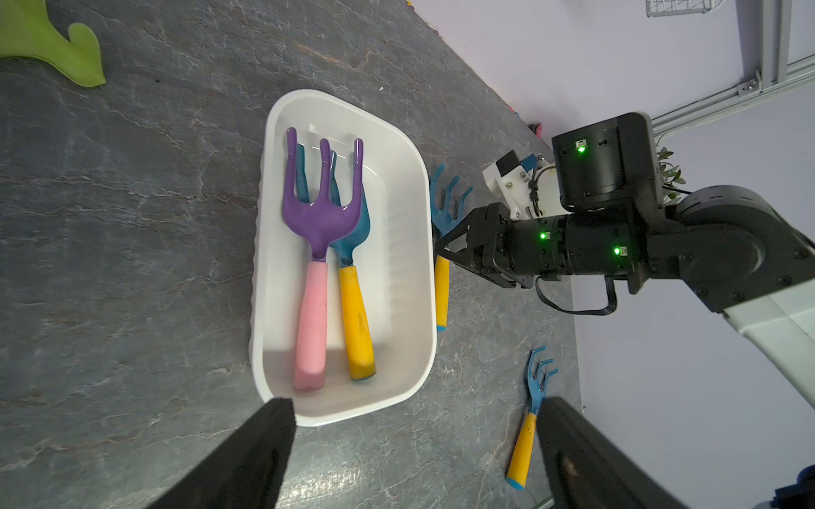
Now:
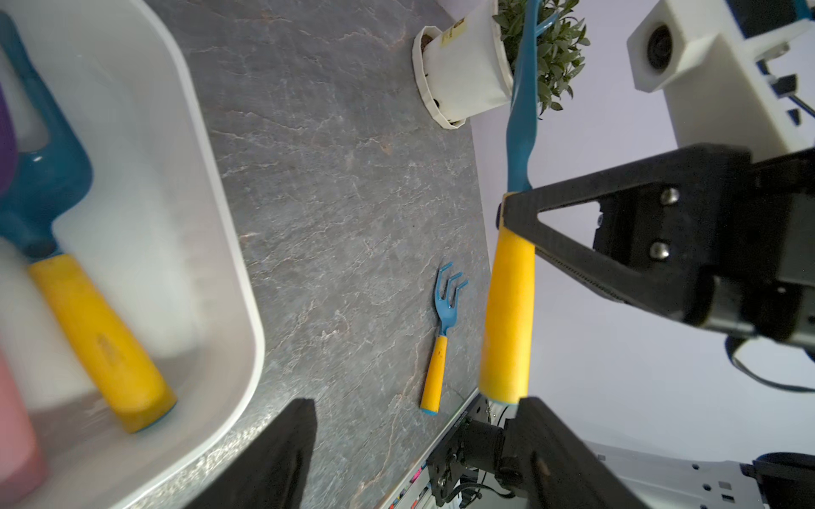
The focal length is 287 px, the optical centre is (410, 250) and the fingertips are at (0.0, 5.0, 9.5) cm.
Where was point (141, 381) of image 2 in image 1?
[368, 349]
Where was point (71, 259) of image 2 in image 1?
[355, 269]
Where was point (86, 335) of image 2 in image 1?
[353, 312]
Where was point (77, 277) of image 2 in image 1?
[355, 278]
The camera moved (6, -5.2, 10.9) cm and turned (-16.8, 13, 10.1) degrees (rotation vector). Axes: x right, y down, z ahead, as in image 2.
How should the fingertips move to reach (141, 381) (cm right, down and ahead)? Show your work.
Match in image 1: (368, 349)
Lens distortion: small
Without the rotation = (368, 349) rotated by (16.8, -13, -10.1) degrees = (314, 275)
Shift in x = 314 - 141 = 173 px
Pixels from centre = 314 - 410 = -96 px
Depth = (focal length × move right - pixels from centre × move ahead) / shift = (287 × 6 - (-96) × 10.9) / 173 = (1722 - (-1046.4)) / 173 = 2768.4 / 173 = 16.0 cm
Right of the camera ≈ -15.1 cm
Down from the camera ≈ 6.9 cm
From the fingertips = (right, down, depth) - fingertips = (-15.1, 6.9, 16.0) - (0.0, 5.0, 9.5) = (-15.1, 1.9, 6.5) cm
Between the fingers? no
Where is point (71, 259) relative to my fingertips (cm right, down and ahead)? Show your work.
Match in image 1: (355, 269)
Lens distortion: small
Without the rotation = (355, 269) rotated by (16.8, -13, -10.1) degrees = (278, 199)
Shift in x = 278 - 71 = 207 px
Pixels from centre = 278 - 410 = -132 px
Depth = (focal length × move right - pixels from centre × move ahead) / shift = (287 × 6 - (-132) × 10.9) / 207 = (1722 - (-1438.8)) / 207 = 3160.8 / 207 = 15.3 cm
Right of the camera ≈ -18.2 cm
Down from the camera ≈ 0.4 cm
From the fingertips = (right, down, depth) - fingertips = (-18.2, 0.4, 15.3) - (0.0, 5.0, 9.5) = (-18.2, -4.6, 5.8) cm
Between the fingers? no
